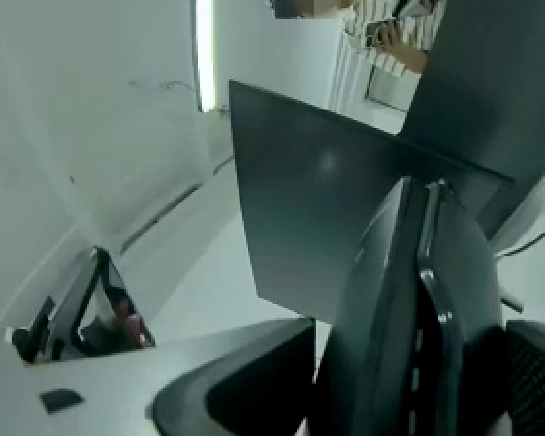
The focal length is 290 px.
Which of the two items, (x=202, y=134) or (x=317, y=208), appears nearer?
(x=317, y=208)

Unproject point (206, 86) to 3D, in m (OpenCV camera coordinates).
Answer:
(-0.650, -1.148, 2.657)

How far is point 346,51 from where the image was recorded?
2.859 meters

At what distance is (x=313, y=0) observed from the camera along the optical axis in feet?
2.813

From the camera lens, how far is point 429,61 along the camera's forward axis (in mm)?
299

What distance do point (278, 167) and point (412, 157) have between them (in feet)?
0.612

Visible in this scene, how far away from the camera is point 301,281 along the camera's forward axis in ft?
2.110

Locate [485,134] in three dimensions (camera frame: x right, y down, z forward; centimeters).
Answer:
(28.7, -11.6, 31.9)

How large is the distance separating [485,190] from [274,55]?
3949 millimetres

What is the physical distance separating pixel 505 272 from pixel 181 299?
3063mm

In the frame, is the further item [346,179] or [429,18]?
[429,18]

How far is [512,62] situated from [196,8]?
2.465 metres

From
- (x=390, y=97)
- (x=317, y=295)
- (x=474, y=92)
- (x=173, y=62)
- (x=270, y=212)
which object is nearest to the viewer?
(x=474, y=92)

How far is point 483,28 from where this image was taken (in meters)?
0.231

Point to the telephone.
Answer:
(388, 274)

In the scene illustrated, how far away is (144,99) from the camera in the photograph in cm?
285.9

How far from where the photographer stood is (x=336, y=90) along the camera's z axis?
319.3cm

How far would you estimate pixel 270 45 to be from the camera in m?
3.551
